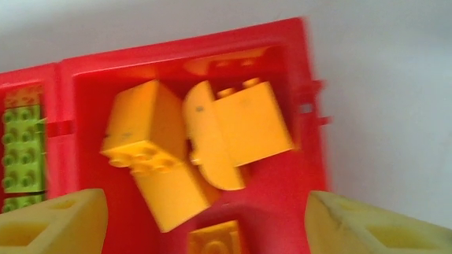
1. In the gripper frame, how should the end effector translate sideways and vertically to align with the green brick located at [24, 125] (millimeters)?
134 left / 50 down
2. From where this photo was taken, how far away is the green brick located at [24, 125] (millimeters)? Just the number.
227
